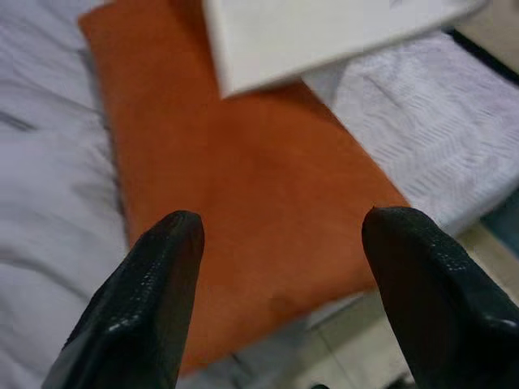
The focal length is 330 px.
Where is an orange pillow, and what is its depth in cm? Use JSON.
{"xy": [281, 185], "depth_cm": 21.8}
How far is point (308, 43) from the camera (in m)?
0.26
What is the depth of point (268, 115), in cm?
25.3
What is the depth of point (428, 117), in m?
0.60
